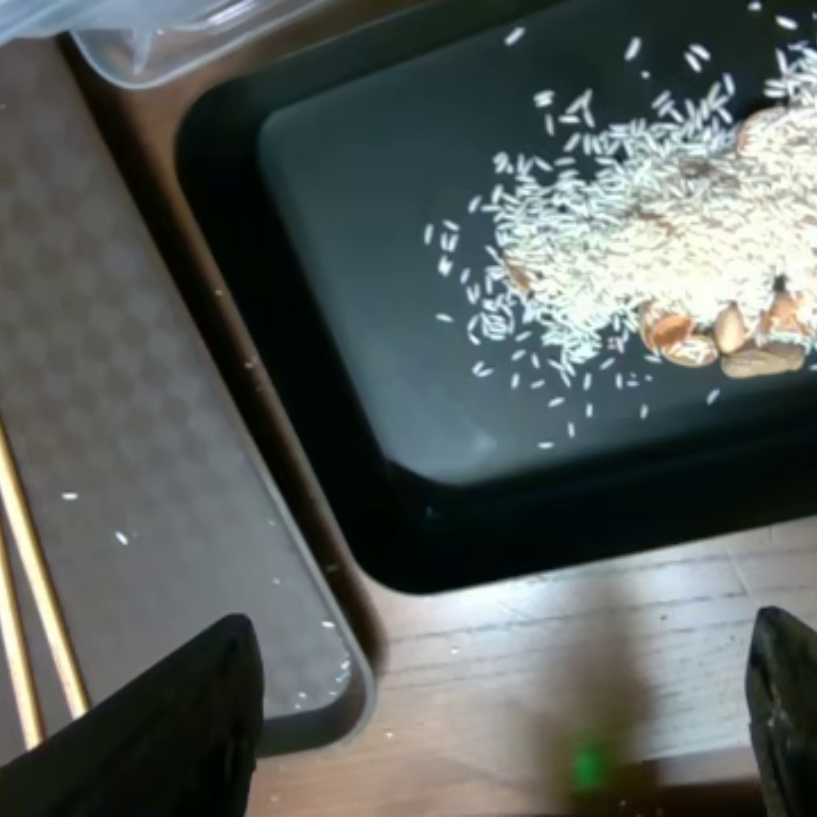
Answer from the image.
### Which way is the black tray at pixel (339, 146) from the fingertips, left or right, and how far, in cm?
5.3 left

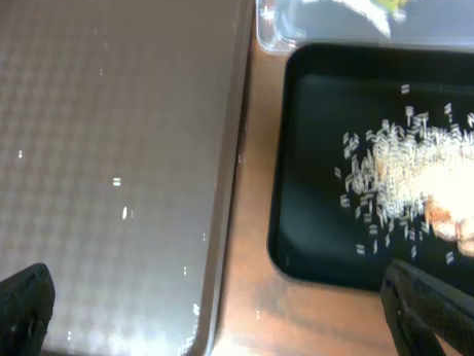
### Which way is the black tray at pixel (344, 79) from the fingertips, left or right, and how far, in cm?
11.8 right

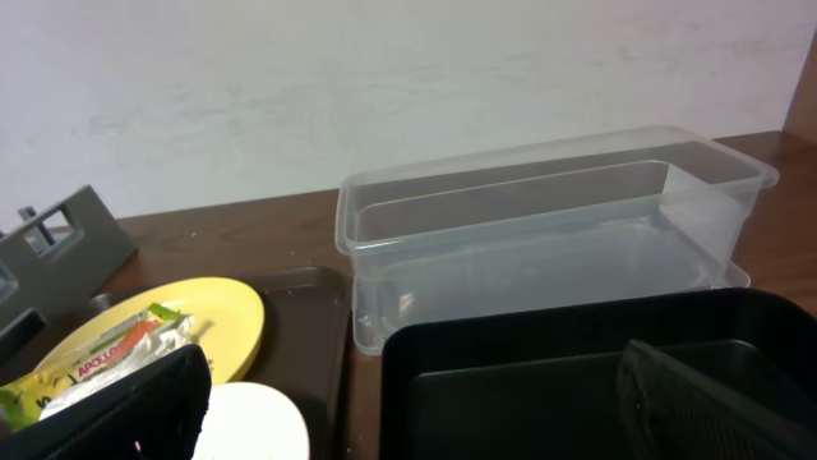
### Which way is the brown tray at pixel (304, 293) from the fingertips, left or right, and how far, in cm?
10.1 left

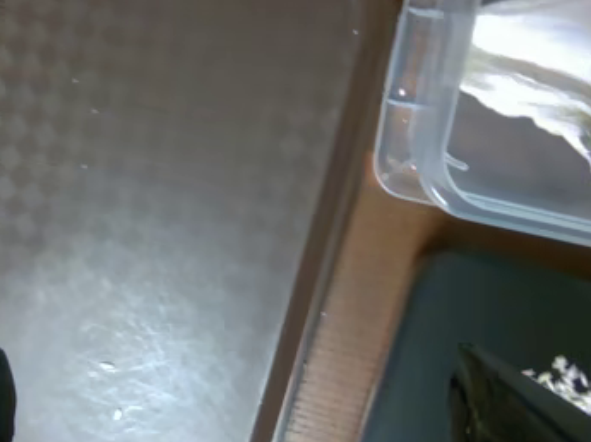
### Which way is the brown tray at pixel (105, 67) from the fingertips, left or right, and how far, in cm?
6.4 left

